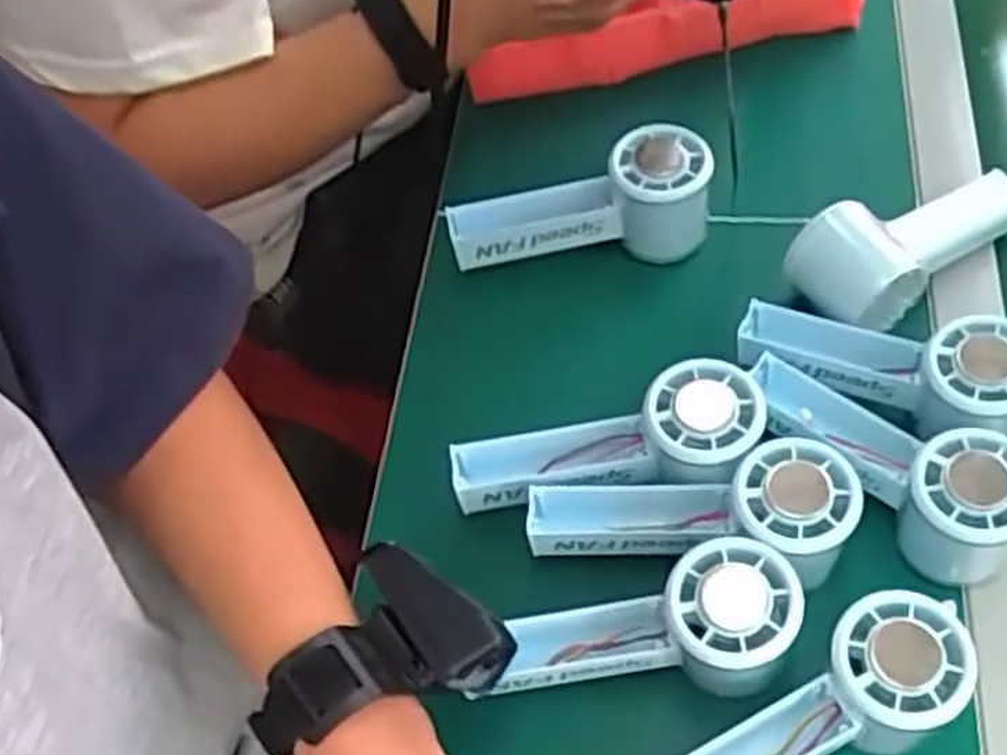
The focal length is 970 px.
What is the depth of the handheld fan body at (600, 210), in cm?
56.4
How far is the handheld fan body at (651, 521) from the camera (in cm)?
44.8
